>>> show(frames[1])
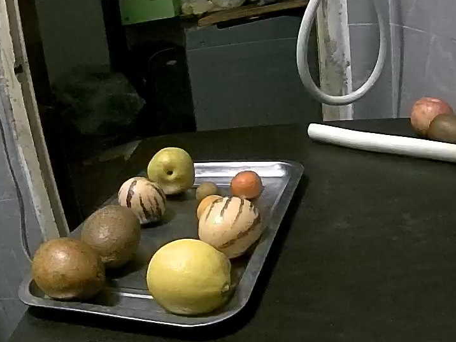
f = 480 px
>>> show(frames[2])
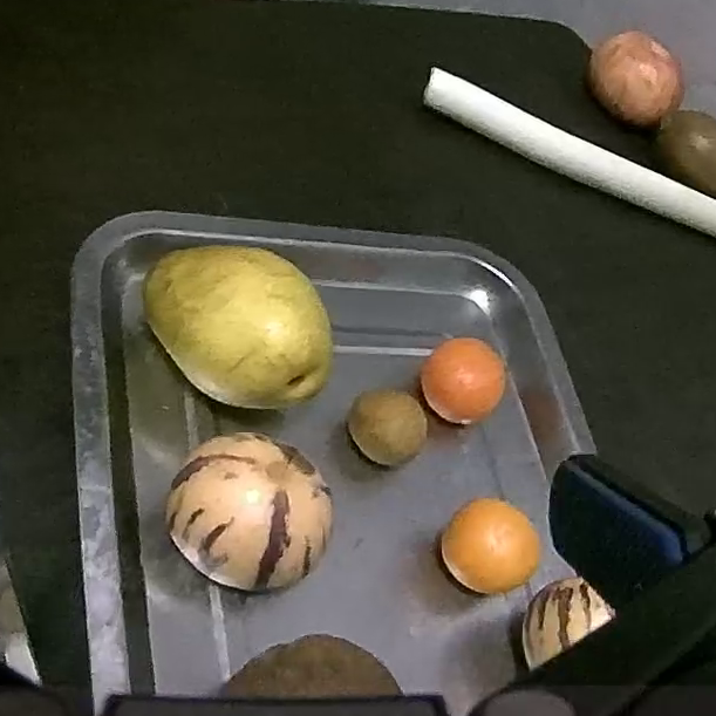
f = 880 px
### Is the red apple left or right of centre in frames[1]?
right

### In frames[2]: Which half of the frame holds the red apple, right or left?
right

